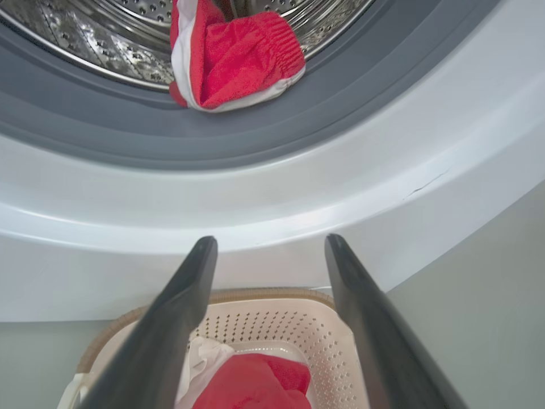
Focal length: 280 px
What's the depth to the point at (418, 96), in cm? The camera is 17.2 cm from the point at (418, 96).
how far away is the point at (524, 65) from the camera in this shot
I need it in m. Maybe 0.157 m.
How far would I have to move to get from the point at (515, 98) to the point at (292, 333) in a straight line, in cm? roughly 32.9 cm
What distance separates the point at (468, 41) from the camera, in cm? Looks like 14.8 cm.
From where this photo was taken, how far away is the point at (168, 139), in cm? Its depth is about 17.7 cm.
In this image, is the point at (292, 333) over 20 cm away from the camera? Yes
